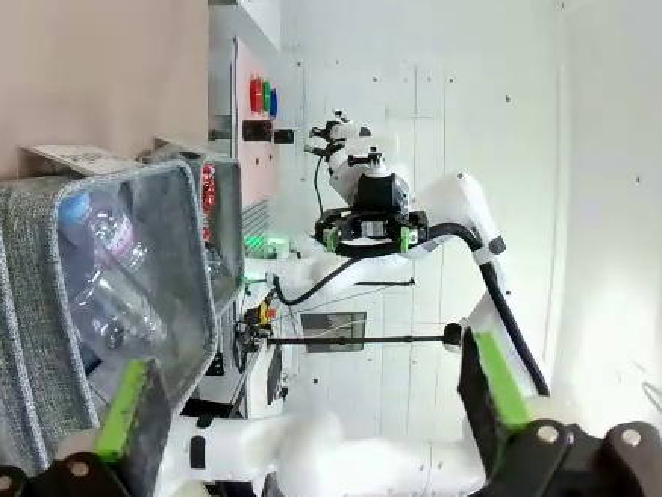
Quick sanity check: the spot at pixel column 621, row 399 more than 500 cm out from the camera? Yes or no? No
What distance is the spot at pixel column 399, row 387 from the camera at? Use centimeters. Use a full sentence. The camera is separated from the spot at pixel column 399, row 387 by 379 cm.
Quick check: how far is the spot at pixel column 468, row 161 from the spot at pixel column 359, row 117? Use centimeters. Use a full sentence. The distance of the spot at pixel column 468, row 161 from the spot at pixel column 359, row 117 is about 79 cm.
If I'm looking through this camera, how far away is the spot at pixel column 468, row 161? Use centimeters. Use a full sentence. The spot at pixel column 468, row 161 appears at a camera distance of 357 cm.
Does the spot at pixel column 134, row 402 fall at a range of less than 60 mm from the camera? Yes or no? No
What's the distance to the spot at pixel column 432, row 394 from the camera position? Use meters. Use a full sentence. The distance from the camera to the spot at pixel column 432, row 394 is 3.80 m.
